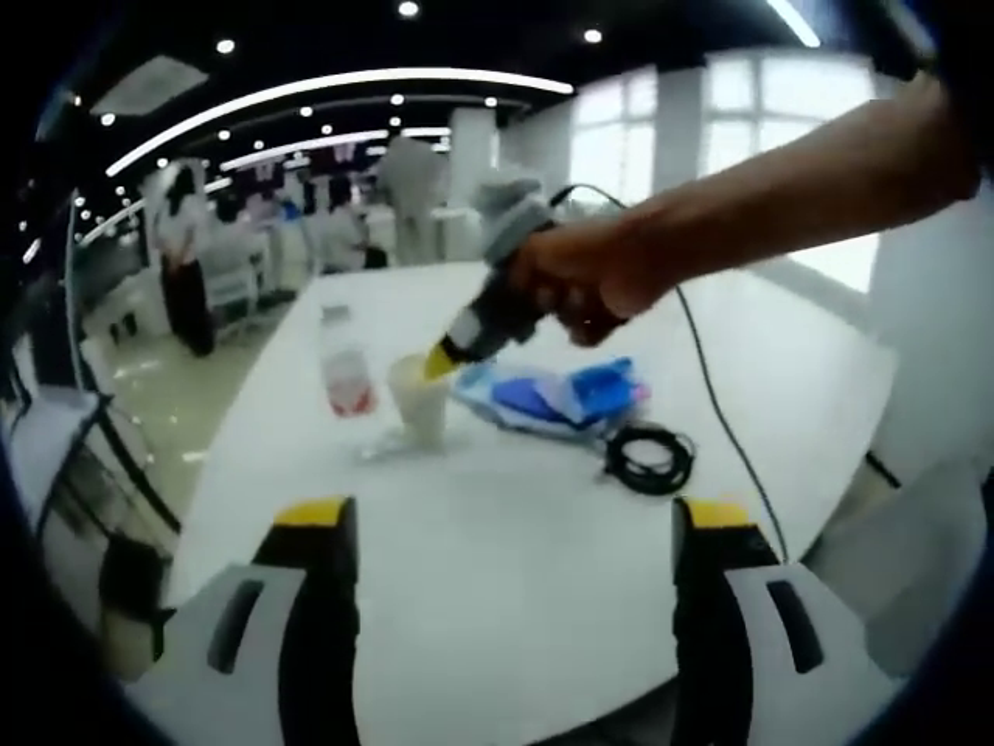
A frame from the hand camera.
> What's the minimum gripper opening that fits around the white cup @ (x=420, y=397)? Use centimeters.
The white cup @ (x=420, y=397): about 5.7 centimeters.
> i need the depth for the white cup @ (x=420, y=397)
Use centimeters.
I'd estimate 32.7 centimeters.
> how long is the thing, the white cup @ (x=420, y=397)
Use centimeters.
Roughly 10.6 centimeters at its longest.
